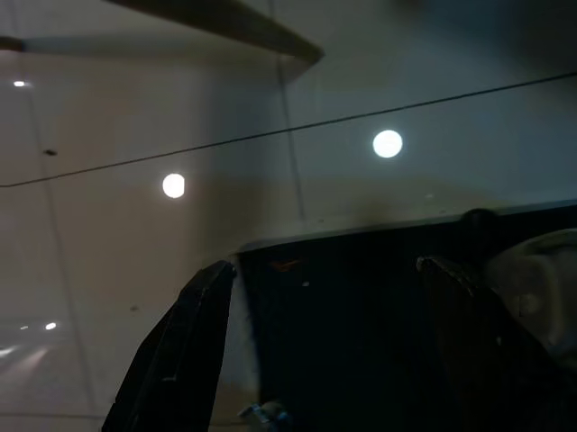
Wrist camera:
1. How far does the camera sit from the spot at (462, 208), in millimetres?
About 634 mm
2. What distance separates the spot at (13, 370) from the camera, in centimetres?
About 87.5 cm
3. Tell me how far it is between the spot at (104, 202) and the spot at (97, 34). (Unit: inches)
About 14.6 in
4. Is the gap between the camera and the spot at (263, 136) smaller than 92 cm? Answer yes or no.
Yes
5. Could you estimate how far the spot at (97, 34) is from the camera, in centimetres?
About 80.6 cm
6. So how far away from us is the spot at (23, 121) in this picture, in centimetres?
About 84.8 cm
